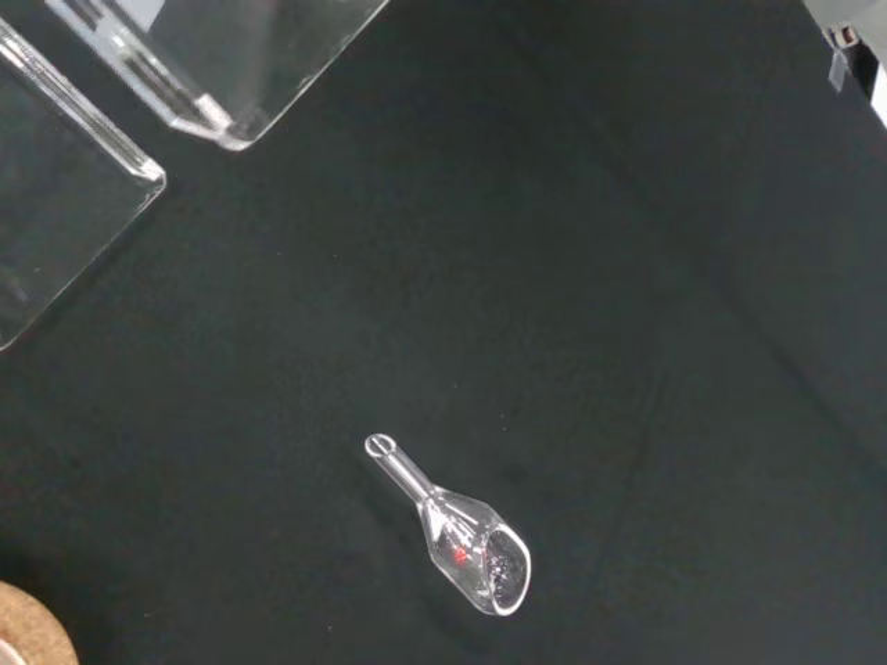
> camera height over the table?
The camera is at 321 mm.
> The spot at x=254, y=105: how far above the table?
It's 179 mm up.
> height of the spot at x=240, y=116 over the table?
It's 179 mm up.
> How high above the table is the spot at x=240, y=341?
It's 0 mm up.
